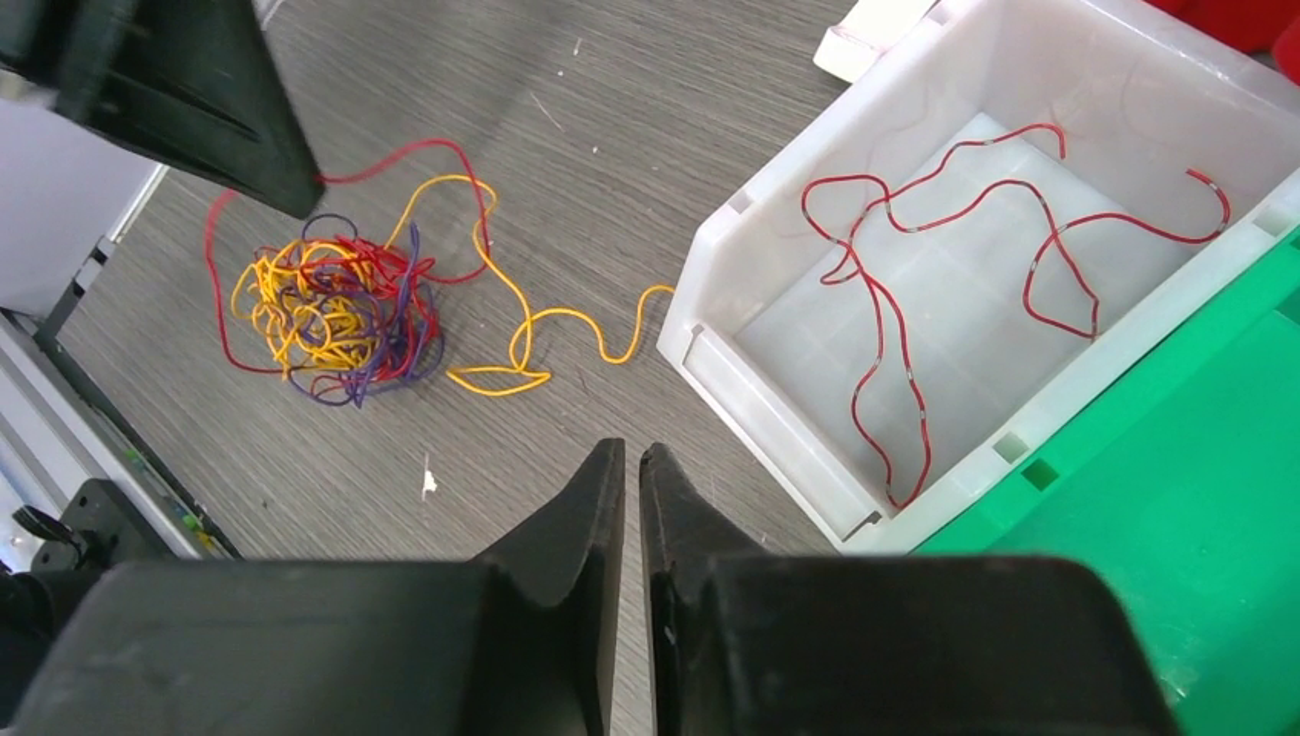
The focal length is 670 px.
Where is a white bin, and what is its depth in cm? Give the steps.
Position in the image: (1167, 106)
Edge pixels: (857, 83), (1119, 375)
Apparent size = √((1119 - 857)² + (375 - 83)²) = 392 px
True size ≈ 12.0 cm
Depth = focal length × true size / apparent size = 670 × 12.0 / 392 = 20.5 cm
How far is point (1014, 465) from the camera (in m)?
0.18
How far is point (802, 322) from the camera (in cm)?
28.4
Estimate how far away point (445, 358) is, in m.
0.34
